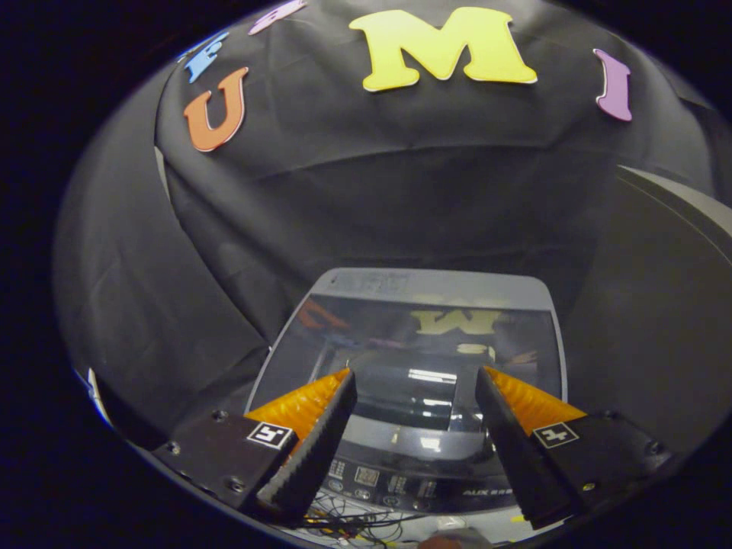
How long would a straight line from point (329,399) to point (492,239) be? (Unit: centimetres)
Roughly 59.1 cm.

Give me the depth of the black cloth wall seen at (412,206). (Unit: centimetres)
Roughly 56.3 cm from the viewpoint.

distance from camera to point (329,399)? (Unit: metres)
About 0.115 m from the camera.

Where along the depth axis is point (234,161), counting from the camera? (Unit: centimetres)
58.8 cm from the camera.

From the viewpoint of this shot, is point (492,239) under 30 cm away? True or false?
false

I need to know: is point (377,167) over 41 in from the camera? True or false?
false

